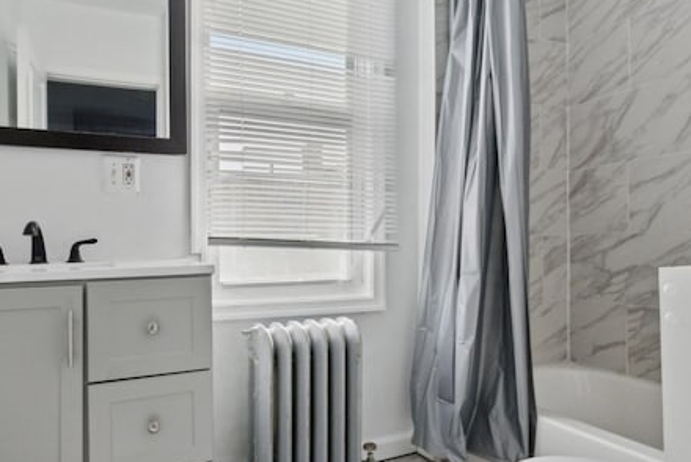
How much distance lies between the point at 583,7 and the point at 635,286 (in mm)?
1330

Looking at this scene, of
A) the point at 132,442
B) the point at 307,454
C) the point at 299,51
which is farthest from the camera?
the point at 299,51

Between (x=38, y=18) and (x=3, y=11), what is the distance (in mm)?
97

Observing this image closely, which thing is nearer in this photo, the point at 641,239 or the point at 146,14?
the point at 146,14

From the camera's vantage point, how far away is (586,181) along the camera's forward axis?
2426mm

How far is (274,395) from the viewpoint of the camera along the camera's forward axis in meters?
1.66

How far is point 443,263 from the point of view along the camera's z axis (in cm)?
203

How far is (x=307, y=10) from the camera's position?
6.57 feet

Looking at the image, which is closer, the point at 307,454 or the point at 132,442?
the point at 132,442

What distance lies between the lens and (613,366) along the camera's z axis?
2297 mm

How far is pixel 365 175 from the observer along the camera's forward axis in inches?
82.9

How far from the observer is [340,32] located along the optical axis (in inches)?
81.4

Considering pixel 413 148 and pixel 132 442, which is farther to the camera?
pixel 413 148

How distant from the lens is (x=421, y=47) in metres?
2.25

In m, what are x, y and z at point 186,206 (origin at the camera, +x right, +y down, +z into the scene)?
(-0.59, -0.09, 1.77)

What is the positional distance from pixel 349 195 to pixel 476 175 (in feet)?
1.70

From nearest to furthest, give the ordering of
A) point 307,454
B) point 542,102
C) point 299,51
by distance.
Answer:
point 307,454 < point 299,51 < point 542,102

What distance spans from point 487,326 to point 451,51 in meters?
1.13

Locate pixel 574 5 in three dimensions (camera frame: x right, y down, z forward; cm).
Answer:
(110, -109, 248)

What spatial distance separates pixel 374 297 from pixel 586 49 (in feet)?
5.09

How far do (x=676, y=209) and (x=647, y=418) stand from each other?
85 centimetres

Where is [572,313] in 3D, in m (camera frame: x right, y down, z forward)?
(1.11, 0.41, 2.50)

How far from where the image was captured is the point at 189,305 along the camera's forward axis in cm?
127
